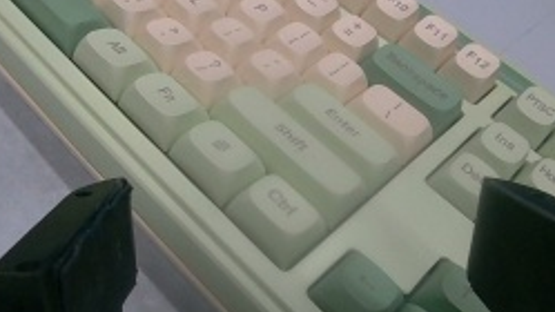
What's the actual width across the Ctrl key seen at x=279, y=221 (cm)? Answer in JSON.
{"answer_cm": 2.1}
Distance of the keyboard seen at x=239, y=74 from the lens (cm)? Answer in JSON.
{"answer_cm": 15.6}
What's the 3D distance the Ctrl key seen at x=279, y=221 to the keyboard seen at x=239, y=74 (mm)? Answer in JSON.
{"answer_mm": 58}
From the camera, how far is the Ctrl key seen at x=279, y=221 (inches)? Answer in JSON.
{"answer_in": 4.8}
